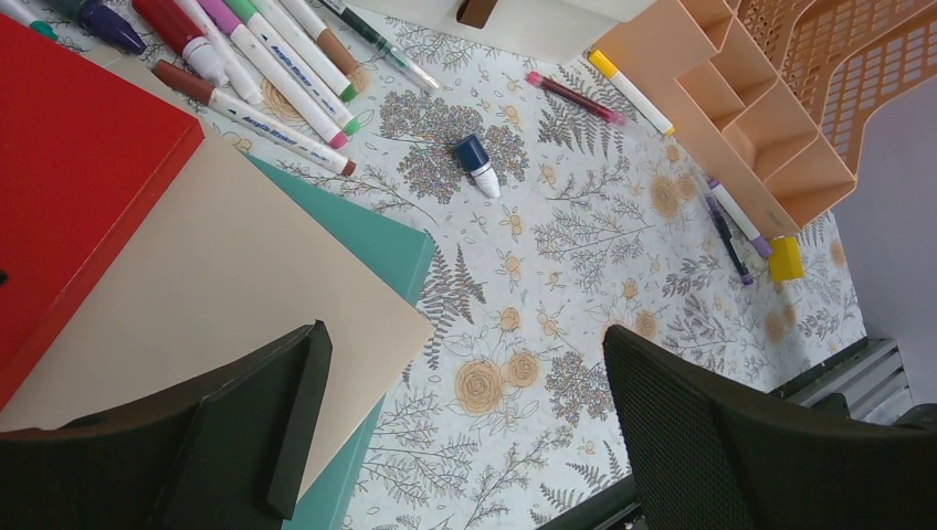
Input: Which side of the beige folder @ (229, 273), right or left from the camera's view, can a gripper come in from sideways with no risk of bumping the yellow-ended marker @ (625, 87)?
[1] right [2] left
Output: 2
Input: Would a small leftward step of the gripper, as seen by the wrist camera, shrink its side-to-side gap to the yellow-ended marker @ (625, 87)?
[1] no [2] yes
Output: 1
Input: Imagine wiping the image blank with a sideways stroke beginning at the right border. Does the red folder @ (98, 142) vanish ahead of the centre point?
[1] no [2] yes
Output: 1
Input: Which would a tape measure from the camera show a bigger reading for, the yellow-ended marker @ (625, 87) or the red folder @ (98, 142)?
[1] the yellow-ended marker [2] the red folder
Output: 1
